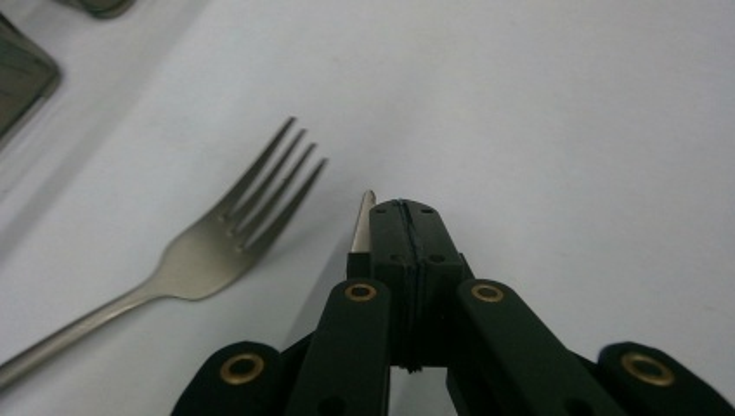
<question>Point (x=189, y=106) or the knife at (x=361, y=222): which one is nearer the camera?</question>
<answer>the knife at (x=361, y=222)</answer>
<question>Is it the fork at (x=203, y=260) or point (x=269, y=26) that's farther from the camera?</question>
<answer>point (x=269, y=26)</answer>
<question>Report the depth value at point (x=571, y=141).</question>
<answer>12.2 cm</answer>
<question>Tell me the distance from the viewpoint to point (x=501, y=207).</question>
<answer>11.5 cm</answer>
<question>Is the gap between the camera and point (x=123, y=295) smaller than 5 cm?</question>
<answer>no</answer>
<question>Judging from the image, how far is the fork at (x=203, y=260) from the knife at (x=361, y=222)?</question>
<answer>4.9 cm</answer>
